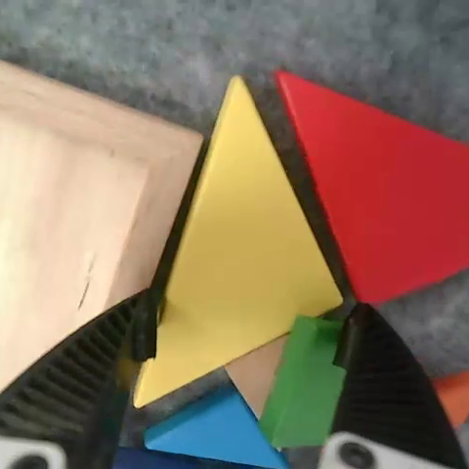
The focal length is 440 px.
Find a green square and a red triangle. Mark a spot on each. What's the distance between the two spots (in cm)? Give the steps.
Green square: at (305, 386), depth ~ 11.8 cm
Red triangle: at (382, 205), depth ~ 11.2 cm
Gap in the image plane ~ 5.1 cm
Depth gap = 11.8 - 11.2 = 0.6 cm
Distance = sqrt(gap in the image plane**2 + depth gap**2) = sqrt(5.1**2 + 0.6**2) = 5.1 cm
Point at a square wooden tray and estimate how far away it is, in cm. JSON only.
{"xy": [40, 106], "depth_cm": 10.6}
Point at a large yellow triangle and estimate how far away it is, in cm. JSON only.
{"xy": [240, 234], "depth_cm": 11.0}
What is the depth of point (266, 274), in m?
0.11
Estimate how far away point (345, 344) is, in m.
0.10
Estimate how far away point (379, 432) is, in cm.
7.8
